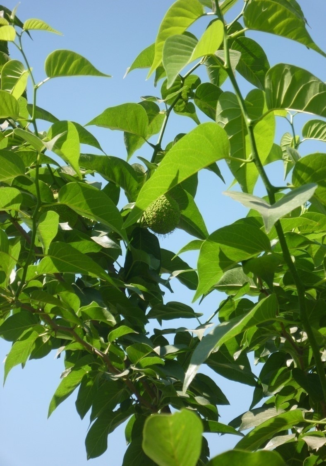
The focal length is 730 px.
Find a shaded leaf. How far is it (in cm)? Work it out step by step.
Location: (228, 334)
Opposite edges: (183, 388), (275, 298)
Apparent size = √((275 - 183)² + (388 - 298)²) = 129 px
Real size ≈ 10.5 cm
Distance from the camera = focal length · real size / apparent size = 730 · 10.5 / 129 = 59.4 cm
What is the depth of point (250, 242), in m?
0.65
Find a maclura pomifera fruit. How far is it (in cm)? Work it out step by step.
Location: (162, 215)
Opposite edges: (152, 230), (173, 199)
Apparent size = √((173 - 152)² + (230 - 199)²) = 37 px
Real size ≈ 4.6 cm
Distance from the camera = focal length · real size / apparent size = 730 · 4.6 / 37 = 90.8 cm
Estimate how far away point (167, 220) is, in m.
0.88
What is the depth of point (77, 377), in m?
0.86
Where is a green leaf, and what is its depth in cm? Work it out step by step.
Location: (175, 165)
Opposite edges: (125, 223), (221, 129)
Apparent size = √((221 - 125)² + (223 - 129)²) = 134 px
Real size ≈ 11.6 cm
Distance from the camera = focal length · real size / apparent size = 730 · 11.6 / 134 = 63.2 cm
